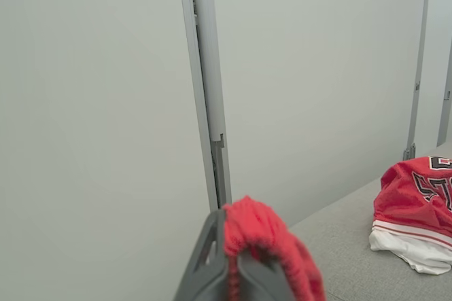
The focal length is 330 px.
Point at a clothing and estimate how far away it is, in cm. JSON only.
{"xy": [429, 226], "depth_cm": 49.4}
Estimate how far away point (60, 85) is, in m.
0.537
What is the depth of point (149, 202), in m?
0.702
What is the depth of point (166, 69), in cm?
65.7
